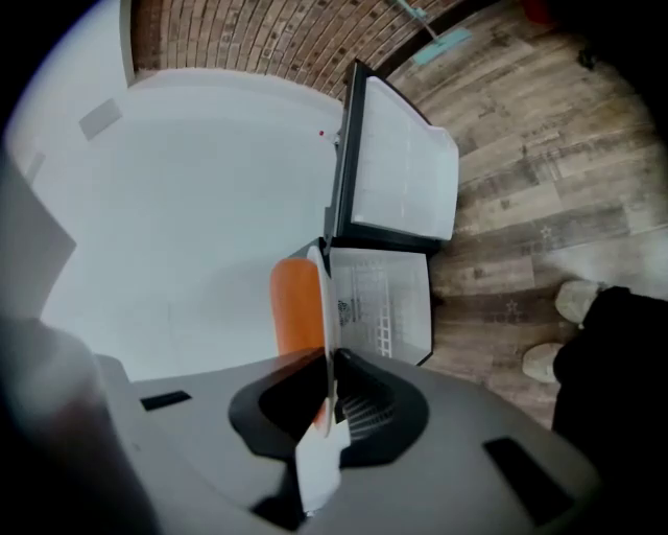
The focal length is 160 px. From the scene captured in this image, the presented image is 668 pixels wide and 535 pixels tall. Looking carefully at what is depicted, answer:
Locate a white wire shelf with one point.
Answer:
(388, 302)

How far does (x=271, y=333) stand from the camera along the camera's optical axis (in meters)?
0.545

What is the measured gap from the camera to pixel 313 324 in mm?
121

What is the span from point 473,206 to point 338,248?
508 mm

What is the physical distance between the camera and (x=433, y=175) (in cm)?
38.5

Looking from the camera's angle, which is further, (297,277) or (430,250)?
(430,250)

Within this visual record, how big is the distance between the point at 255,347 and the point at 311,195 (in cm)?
70.7

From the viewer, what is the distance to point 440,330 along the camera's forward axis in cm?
53.1

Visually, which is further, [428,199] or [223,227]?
[223,227]

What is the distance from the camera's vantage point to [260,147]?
2.057ft

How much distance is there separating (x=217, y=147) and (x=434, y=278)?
110.1 cm

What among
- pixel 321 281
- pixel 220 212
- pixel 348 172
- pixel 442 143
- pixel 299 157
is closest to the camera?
pixel 321 281

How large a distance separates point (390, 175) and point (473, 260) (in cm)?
41.2

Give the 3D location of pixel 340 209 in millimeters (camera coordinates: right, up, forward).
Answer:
(9, 99, 261)

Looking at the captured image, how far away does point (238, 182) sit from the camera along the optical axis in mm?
559

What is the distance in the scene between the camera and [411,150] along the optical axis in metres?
0.320

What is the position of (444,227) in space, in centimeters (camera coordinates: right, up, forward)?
(34.5, 12.6, 43.6)

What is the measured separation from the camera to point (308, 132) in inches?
31.14
